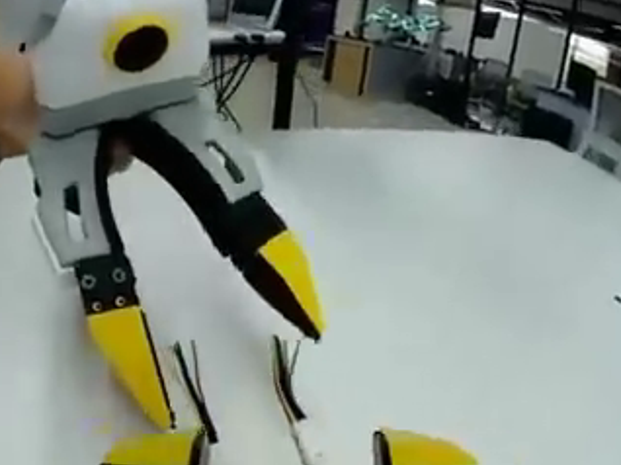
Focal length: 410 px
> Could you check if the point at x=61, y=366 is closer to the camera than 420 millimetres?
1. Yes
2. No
1.
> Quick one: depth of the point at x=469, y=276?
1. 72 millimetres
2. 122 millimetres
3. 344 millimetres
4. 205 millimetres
3.
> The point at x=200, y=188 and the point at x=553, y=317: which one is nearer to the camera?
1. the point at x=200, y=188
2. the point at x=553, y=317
1.
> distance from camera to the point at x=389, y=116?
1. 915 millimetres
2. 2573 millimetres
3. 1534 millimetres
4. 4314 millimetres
4.
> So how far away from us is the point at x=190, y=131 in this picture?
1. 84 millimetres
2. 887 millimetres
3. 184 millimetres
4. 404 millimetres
3.
